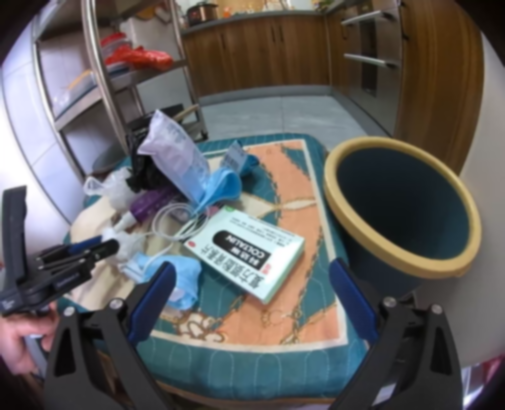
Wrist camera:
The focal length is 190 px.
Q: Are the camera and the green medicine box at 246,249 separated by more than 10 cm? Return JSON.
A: {"estimate": true}
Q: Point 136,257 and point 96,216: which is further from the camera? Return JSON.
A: {"estimate": "point 96,216"}
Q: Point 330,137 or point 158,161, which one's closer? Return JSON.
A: {"estimate": "point 158,161"}
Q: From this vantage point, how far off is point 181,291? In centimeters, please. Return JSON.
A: {"estimate_cm": 15.0}
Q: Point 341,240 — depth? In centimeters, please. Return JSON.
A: {"estimate_cm": 18.8}
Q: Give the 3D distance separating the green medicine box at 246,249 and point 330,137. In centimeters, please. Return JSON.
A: {"estimate_cm": 83.8}
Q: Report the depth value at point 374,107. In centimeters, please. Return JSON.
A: {"estimate_cm": 66.1}
